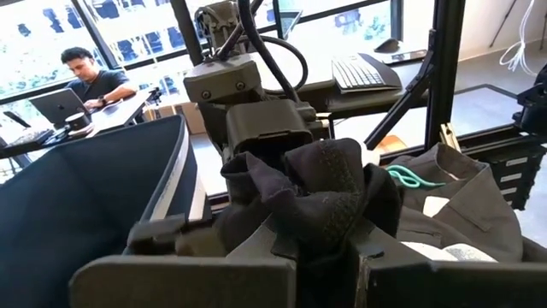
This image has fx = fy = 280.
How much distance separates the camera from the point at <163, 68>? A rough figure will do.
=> 3.05 metres
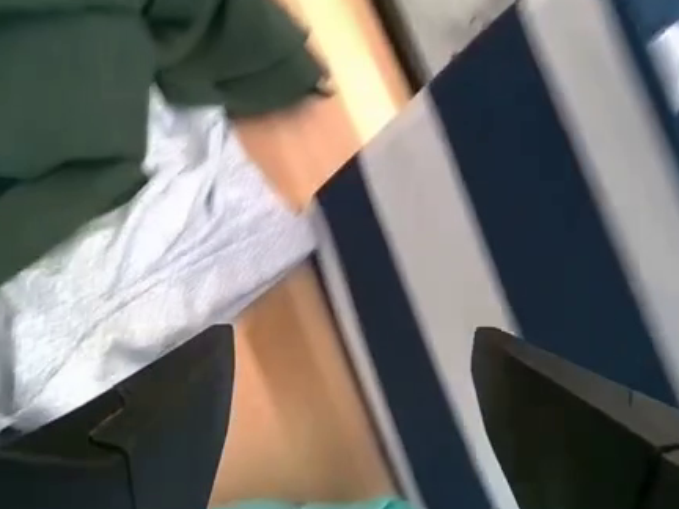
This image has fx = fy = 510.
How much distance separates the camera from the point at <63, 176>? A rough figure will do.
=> 0.25 metres
